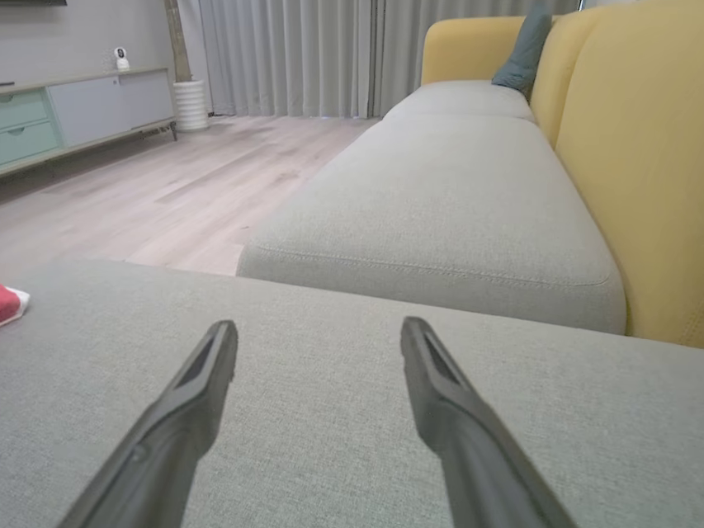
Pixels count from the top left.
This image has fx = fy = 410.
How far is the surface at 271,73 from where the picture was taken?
377.3 cm
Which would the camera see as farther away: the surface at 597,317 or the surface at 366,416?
the surface at 597,317
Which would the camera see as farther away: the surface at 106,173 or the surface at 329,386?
the surface at 106,173
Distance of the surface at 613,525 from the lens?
20.8 cm
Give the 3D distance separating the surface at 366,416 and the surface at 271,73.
402.3 cm
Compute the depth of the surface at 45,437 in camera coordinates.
25.1 cm
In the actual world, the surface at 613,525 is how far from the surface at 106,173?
268.9 cm
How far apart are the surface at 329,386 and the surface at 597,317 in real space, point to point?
40.9 cm
